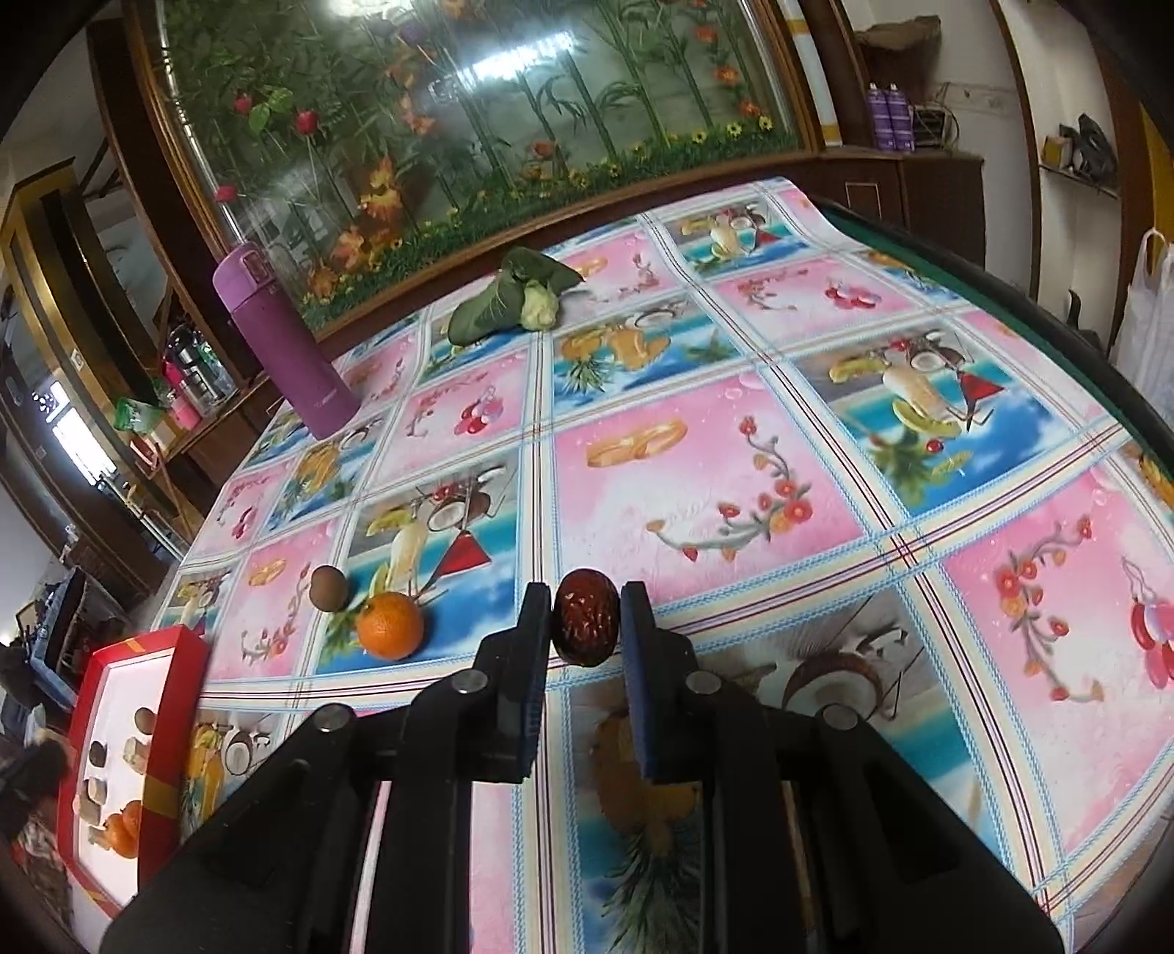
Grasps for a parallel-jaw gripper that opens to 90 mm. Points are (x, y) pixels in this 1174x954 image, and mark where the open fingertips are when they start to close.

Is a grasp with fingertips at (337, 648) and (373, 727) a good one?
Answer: No

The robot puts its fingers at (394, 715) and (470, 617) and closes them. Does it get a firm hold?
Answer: No

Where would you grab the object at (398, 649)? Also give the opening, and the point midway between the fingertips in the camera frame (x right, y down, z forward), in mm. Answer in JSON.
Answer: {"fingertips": [[363, 661], [438, 612]], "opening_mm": 46, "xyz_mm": [-83, 70, 186]}

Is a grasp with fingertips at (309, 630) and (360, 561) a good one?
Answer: Yes

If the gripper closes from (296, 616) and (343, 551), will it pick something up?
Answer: No

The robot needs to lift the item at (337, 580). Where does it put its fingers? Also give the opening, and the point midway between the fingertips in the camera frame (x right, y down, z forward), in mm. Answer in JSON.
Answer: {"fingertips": [[316, 636], [352, 556]], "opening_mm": 56, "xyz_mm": [-142, 64, 226]}

